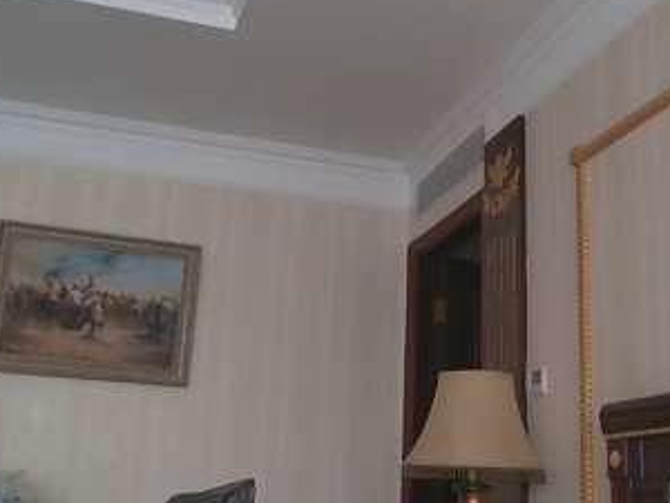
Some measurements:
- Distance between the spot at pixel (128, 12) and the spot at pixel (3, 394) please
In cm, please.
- About 157.2 centimetres apart.
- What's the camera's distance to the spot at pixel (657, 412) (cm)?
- 200.9 centimetres from the camera.
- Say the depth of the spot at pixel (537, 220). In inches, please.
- The camera is 113.9 inches from the spot at pixel (537, 220).
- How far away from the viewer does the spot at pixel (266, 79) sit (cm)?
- It's 346.9 centimetres away.
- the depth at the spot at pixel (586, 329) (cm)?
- Around 248.4 centimetres.
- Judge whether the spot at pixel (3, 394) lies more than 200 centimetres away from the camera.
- yes
